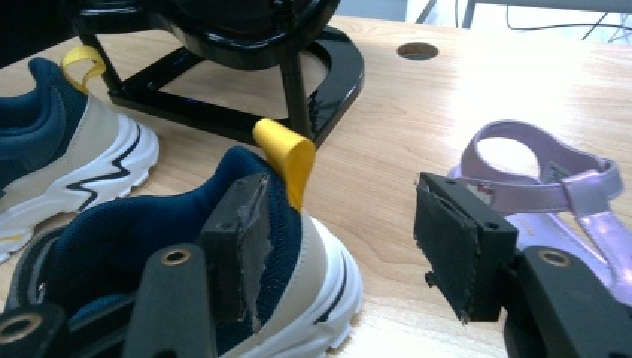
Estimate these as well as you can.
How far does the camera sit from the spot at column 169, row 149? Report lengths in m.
Approx. 0.306 metres.
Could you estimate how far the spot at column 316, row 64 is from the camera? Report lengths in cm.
Approx. 39.4 centimetres.
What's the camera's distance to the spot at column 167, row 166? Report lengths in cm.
Approx. 29.0 centimetres.
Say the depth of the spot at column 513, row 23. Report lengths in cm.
Approx. 180.2 centimetres.
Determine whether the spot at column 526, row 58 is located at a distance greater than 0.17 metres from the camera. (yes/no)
Yes.
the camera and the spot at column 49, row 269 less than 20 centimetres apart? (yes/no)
Yes.
